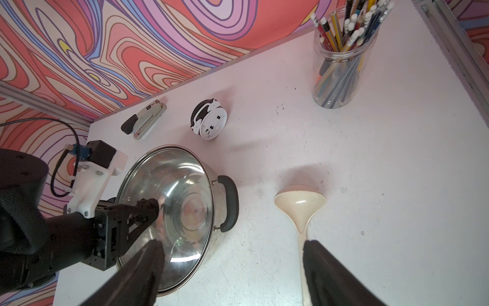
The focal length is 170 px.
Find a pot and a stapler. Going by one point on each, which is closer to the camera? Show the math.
Pot: at (196, 196), depth ≈ 45.3 cm
Stapler: at (140, 122), depth ≈ 56.4 cm
Comparison: 45.3 < 56.4
Closer: pot
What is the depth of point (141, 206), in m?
0.303
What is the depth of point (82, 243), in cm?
21.4
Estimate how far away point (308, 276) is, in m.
0.091
